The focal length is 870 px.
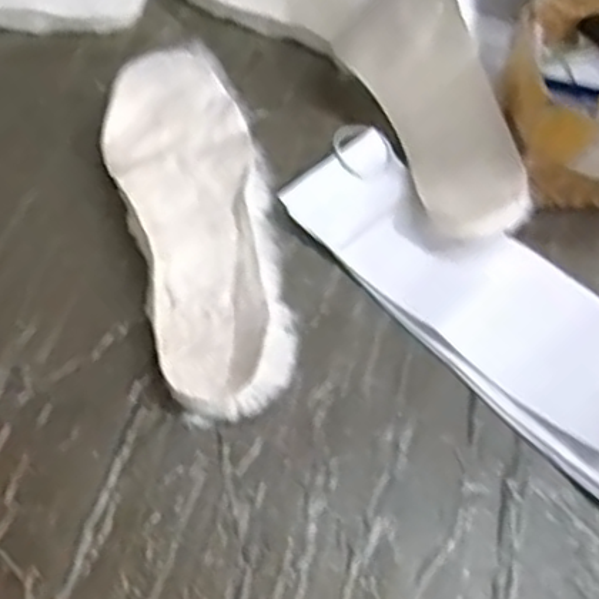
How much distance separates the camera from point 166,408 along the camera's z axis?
468 mm

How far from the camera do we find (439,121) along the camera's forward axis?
0.578 meters

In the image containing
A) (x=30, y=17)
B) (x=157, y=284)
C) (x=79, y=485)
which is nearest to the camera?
(x=79, y=485)

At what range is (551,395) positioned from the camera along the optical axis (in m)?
0.491

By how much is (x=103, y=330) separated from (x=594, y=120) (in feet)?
0.996

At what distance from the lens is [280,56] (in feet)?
2.096

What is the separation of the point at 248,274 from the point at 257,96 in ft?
0.572

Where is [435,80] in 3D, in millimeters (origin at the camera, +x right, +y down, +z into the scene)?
(89, -143, 574)

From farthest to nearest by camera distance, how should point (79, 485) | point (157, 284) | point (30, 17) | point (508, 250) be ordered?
point (30, 17) → point (508, 250) → point (157, 284) → point (79, 485)

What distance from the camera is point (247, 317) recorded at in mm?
479

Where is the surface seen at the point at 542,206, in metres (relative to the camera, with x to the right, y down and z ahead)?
(0.158, -0.061, 0.573)

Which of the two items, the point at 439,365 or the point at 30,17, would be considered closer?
the point at 439,365

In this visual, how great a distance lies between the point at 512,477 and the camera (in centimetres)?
46.9

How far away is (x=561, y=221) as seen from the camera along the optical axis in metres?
0.574

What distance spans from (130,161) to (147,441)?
0.612 ft

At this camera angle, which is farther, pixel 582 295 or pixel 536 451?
pixel 582 295

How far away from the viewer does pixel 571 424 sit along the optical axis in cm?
48.1

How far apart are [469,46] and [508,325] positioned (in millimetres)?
183

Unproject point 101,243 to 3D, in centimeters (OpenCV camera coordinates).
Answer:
(-12.1, -3.4, 53.2)

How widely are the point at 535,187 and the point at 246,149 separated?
0.609 feet

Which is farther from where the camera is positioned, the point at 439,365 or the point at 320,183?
the point at 320,183

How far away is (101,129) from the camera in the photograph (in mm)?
560

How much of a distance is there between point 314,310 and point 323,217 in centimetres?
6.9
